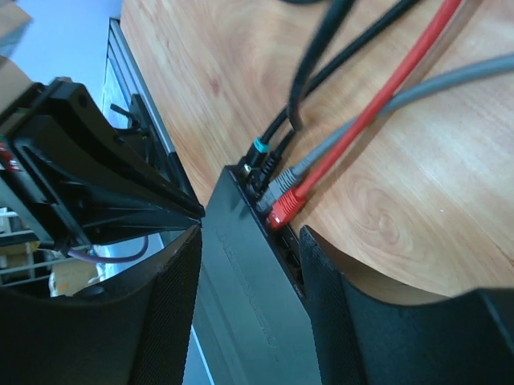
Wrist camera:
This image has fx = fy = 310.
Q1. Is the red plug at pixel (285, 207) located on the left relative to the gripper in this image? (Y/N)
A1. N

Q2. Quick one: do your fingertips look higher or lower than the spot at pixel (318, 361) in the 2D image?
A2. higher

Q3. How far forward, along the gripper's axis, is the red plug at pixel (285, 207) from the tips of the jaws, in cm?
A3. 4.0

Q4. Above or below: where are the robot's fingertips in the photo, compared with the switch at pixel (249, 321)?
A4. above

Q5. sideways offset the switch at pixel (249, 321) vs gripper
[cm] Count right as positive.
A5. -0.2

